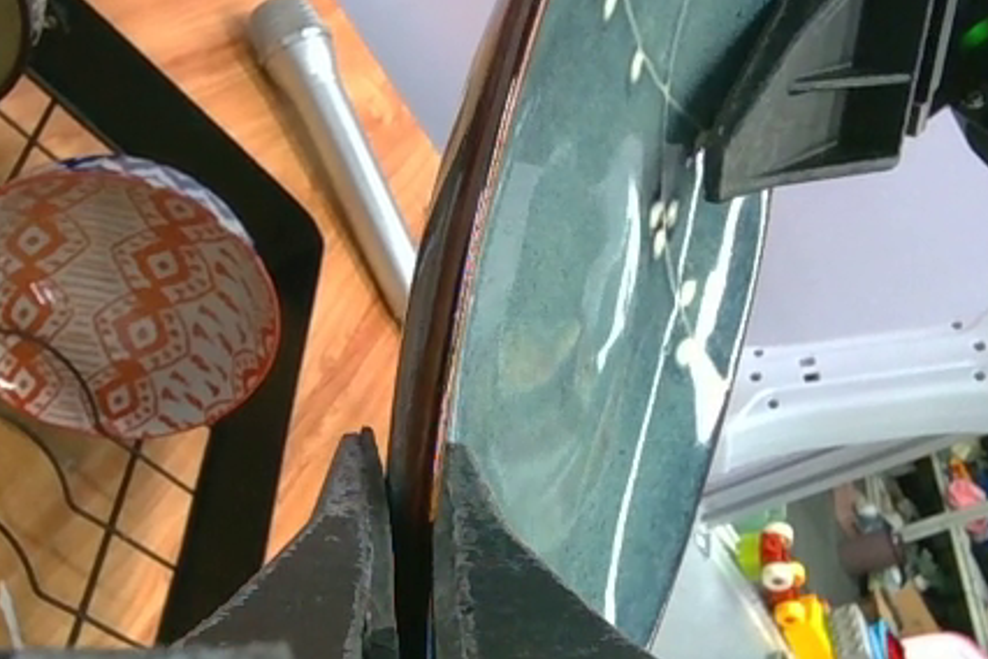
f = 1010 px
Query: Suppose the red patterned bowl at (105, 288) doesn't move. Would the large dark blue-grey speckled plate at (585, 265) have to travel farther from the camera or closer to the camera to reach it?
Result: farther
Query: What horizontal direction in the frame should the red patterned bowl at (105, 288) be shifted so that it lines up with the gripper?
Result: right
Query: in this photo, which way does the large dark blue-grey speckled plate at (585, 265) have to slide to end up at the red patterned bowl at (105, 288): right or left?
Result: left
